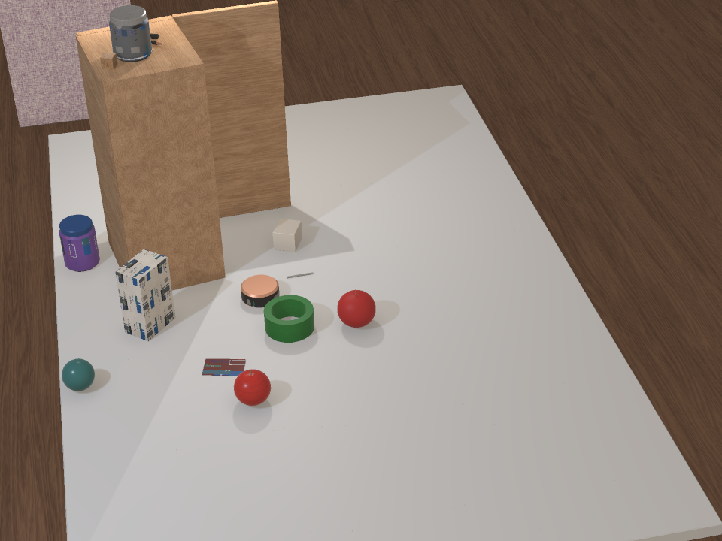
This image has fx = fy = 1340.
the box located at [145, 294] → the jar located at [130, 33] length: 0.54 m
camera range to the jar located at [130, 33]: 2.73 m
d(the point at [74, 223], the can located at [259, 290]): 0.47 m
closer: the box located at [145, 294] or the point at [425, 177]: the box located at [145, 294]
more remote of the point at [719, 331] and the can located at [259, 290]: the point at [719, 331]
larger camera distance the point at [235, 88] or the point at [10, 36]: the point at [10, 36]
